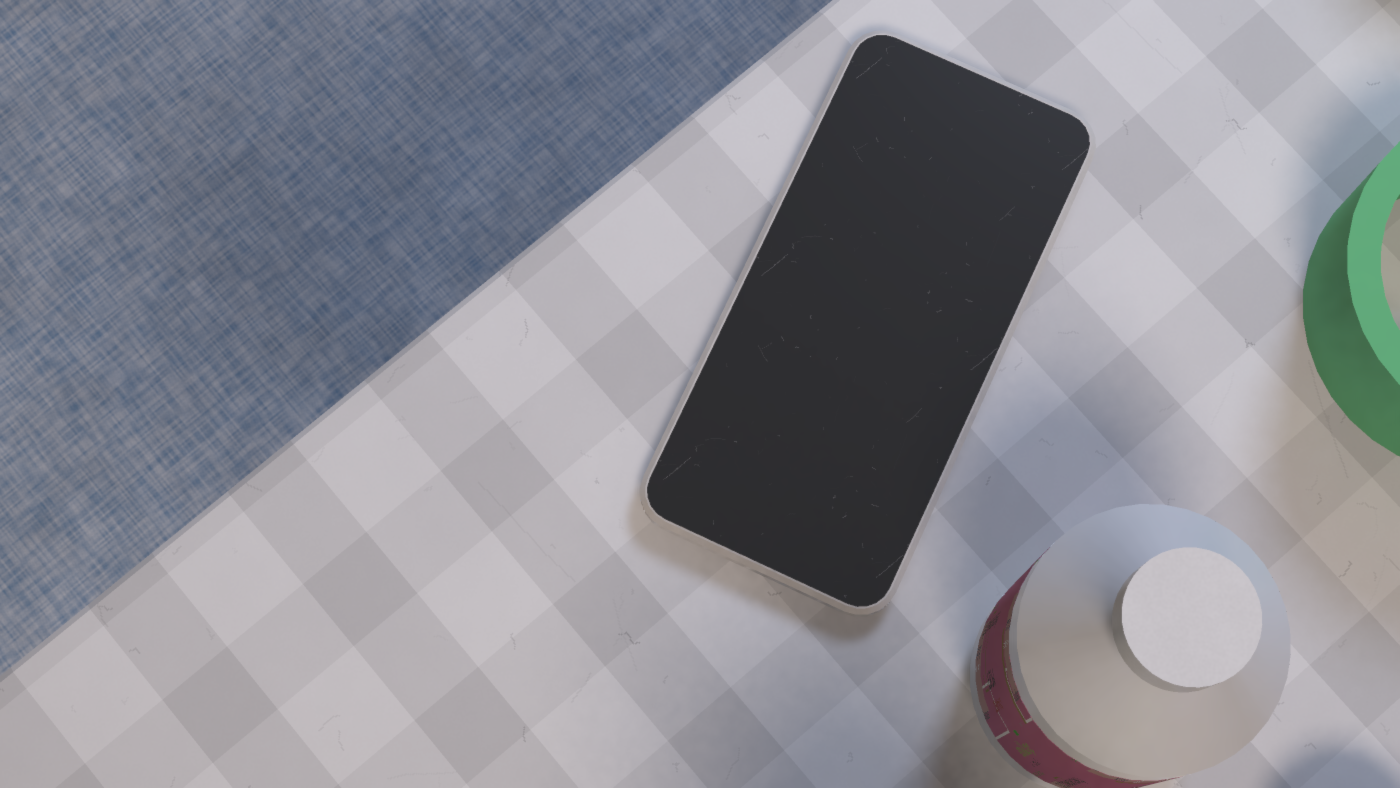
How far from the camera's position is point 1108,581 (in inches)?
20.83

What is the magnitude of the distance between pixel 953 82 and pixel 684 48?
2.945 feet

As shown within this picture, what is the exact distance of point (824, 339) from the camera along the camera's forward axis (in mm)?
660

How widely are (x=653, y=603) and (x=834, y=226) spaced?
11.8cm

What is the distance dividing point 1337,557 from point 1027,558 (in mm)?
86

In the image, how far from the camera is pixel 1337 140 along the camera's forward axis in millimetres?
680

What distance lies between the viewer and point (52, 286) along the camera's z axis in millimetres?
1527

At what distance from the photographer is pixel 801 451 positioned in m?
0.654

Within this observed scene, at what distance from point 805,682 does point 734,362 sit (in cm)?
9.1

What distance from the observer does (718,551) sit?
649 millimetres

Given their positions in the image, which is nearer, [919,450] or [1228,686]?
[1228,686]

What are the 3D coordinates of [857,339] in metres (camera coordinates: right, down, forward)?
(0.044, -0.015, 0.660)

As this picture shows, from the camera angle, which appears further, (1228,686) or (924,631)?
(924,631)

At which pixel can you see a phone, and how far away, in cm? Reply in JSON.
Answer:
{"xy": [868, 323], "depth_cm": 66.1}

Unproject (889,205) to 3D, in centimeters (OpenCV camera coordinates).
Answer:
(5.4, -5.3, 66.8)

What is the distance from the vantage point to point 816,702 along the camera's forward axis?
648 mm

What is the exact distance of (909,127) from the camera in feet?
2.208
